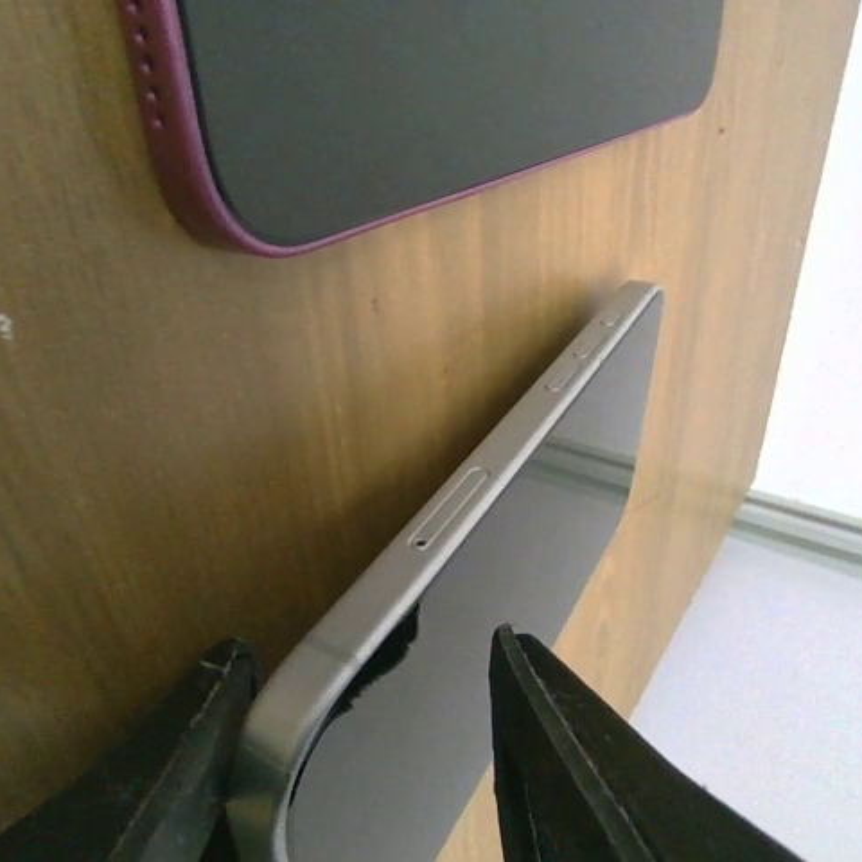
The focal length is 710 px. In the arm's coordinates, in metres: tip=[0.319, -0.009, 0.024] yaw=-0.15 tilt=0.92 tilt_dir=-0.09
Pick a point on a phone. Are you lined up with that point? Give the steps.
Phone: pixel (360, 713)
Going straight down, the gripper lands at: (376, 675)
Offset right in the picture: about -0.010 m
Offset up in the picture: about 0.005 m (as if seen from straight overhead; perspective puts the point's pixel below the landing spot)
Picture right, in the arm's axes = (cos(yaw), sin(yaw)) = (cos(-0.15), sin(-0.15)) = (0.989, -0.149)
Picture up, in the arm's axes = (-sin(yaw), cos(yaw)) = (0.149, 0.989)
Move = offset right * picture right + offset up * picture up = -0.010 * (0.989, -0.149) + 0.005 * (0.149, 0.989) = (-0.009, 0.006) m
Target = tip + move = (0.319, -0.009) + (-0.009, 0.006) = (0.310, -0.003) m
Length of the move = sqrt((-0.009)^2 + 0.006^2) = 0.011 m
Lined up (within 0.02 m)? 0.011 < 0.02, so yes
